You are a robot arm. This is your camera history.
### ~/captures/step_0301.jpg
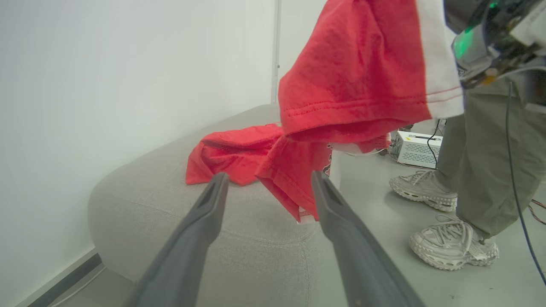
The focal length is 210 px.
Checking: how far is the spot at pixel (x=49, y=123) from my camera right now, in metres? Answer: roughly 0.470 metres
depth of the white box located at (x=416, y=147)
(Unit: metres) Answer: roughly 1.255 metres
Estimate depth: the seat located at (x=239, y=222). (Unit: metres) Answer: roughly 0.367 metres
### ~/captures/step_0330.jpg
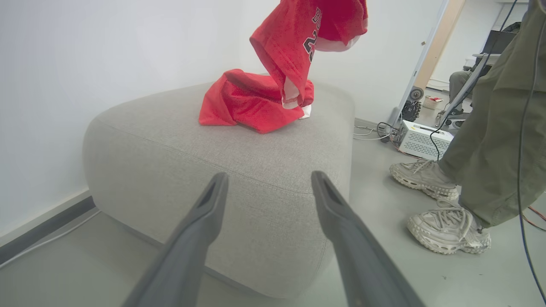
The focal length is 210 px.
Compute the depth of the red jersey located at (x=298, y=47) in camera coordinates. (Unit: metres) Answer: roughly 0.248 metres
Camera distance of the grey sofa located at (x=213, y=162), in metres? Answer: roughly 0.342 metres
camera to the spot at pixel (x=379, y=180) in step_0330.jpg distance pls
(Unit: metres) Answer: roughly 1.036 metres
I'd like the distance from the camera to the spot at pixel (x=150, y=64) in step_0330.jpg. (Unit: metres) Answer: roughly 0.654 metres
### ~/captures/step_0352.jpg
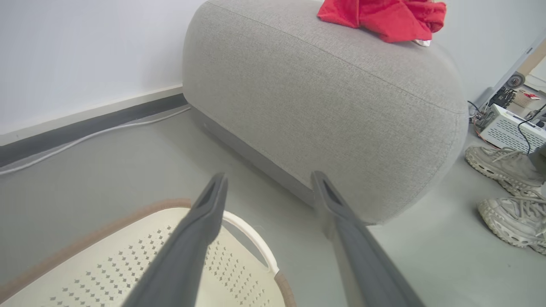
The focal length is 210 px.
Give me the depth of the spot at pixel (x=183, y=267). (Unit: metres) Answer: roughly 0.062 metres
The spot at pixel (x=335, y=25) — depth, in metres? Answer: roughly 0.351 metres
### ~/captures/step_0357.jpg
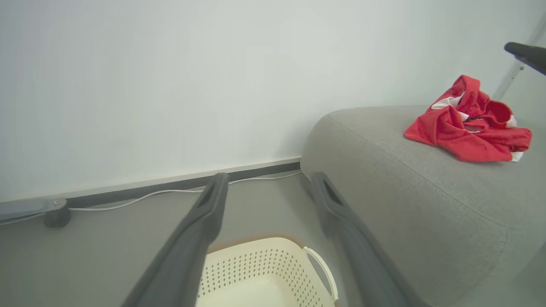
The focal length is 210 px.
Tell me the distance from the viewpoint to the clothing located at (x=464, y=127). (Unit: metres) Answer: roughly 0.460 metres
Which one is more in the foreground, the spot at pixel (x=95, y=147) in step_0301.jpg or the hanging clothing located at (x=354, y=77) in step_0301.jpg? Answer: the hanging clothing located at (x=354, y=77) in step_0301.jpg
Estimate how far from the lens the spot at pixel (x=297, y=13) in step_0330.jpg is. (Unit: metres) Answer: roughly 0.236 metres
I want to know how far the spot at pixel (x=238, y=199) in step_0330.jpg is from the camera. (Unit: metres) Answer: roughly 0.326 metres
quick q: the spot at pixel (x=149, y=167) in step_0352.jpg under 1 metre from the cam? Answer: yes
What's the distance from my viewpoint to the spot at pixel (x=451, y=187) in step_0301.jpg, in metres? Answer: roughly 0.858 metres
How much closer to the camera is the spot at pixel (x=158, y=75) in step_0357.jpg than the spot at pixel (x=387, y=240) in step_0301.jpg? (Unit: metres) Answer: 0.241 metres
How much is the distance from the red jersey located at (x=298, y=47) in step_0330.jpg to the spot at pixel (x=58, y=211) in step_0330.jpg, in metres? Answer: roughly 0.737 metres
